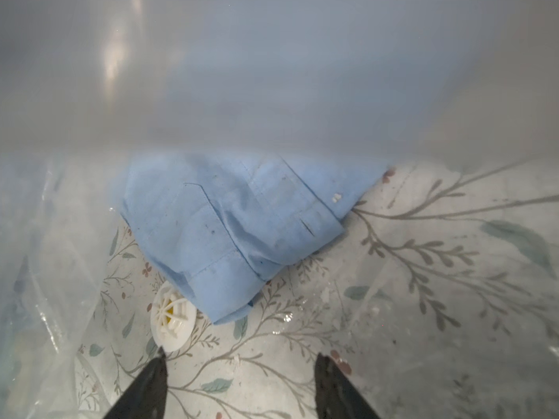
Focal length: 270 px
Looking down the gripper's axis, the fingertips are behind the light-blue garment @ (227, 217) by 4 in.
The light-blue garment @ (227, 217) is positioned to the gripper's left.
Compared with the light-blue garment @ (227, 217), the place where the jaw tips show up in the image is lower.
